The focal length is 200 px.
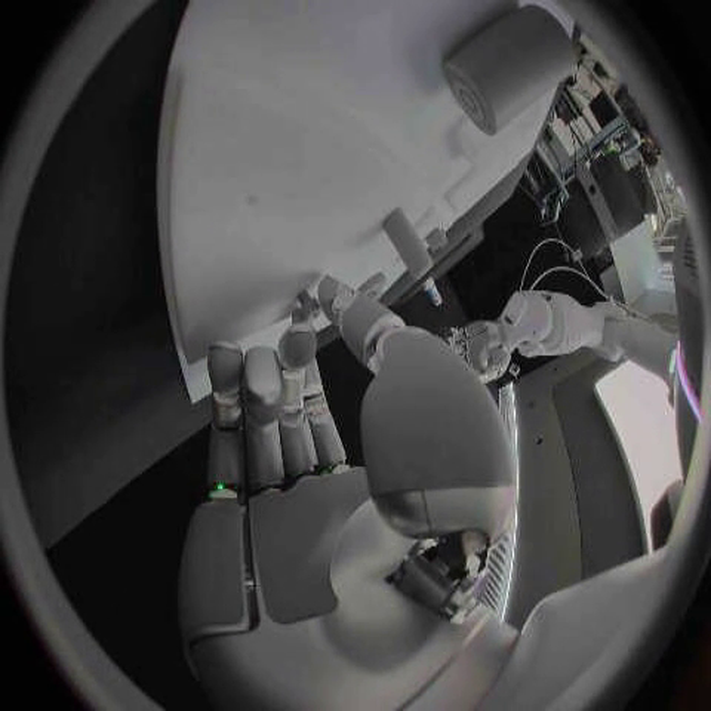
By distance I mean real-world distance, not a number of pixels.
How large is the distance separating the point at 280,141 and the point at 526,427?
9.112 feet

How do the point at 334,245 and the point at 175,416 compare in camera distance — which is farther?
the point at 175,416

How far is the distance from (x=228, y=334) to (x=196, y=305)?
36 mm

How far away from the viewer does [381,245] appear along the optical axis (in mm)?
151

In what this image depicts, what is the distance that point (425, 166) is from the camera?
0.09 m

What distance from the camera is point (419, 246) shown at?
0.10m

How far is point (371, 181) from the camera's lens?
0.237 feet

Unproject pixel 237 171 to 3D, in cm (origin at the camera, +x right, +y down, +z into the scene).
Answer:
(-2.6, -3.5, 3.5)

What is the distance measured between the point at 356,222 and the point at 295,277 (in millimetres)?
39

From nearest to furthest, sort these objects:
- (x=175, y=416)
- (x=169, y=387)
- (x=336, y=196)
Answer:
(x=336, y=196)
(x=169, y=387)
(x=175, y=416)

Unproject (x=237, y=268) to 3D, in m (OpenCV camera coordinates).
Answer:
(-0.040, -0.025, 0.063)

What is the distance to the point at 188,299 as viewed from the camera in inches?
2.18

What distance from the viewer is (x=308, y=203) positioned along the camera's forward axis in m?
0.06

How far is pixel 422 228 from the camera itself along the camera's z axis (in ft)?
0.63

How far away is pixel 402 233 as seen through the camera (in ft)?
0.35

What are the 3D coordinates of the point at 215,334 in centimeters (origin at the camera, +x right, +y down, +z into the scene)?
(-6.5, -0.8, 8.5)

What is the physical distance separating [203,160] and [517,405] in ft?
9.96

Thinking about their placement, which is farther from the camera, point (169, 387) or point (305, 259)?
point (169, 387)

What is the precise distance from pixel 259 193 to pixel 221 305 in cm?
4.4

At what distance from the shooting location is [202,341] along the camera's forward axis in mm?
80

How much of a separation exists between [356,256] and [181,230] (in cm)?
11.4

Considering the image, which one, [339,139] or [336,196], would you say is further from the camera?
[336,196]

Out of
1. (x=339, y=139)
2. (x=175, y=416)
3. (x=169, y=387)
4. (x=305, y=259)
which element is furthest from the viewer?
(x=175, y=416)
